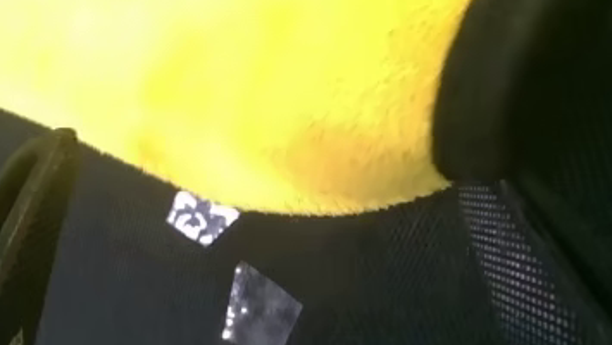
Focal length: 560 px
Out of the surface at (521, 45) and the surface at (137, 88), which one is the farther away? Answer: I'd go with the surface at (137, 88).
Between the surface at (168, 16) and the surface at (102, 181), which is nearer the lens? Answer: Pretty sure it's the surface at (168, 16).
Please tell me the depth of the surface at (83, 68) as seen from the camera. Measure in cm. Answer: About 13.9 cm.
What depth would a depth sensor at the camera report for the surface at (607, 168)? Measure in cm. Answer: Roughly 12.5 cm.
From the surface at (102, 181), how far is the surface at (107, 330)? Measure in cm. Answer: About 5.1 cm apart.
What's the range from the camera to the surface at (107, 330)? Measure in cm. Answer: Around 17.3 cm.
